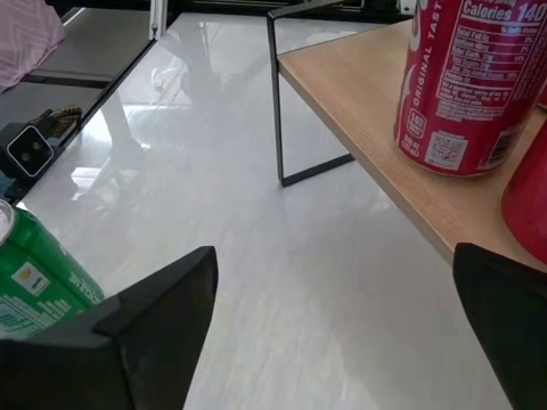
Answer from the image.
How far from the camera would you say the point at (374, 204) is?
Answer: The z-distance from the camera to the point at (374, 204) is 37.8 cm.
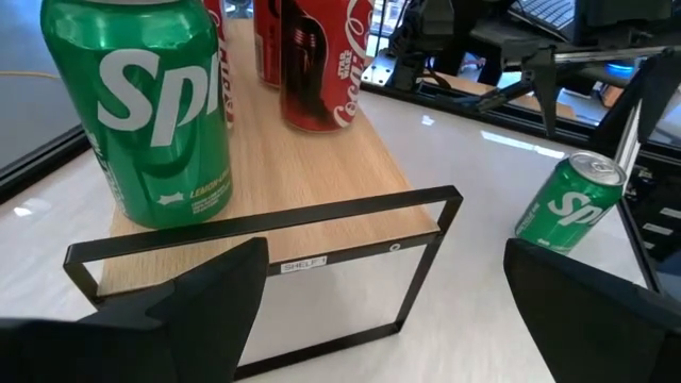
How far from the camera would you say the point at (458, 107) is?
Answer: The z-distance from the camera to the point at (458, 107) is 62.9 cm.
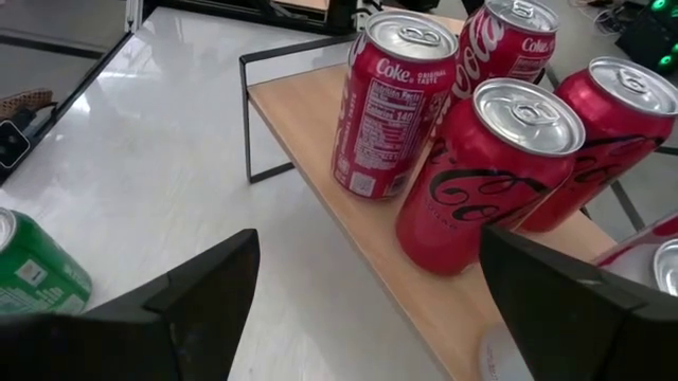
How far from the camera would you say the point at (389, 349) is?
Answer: The z-distance from the camera to the point at (389, 349) is 34.9 cm.
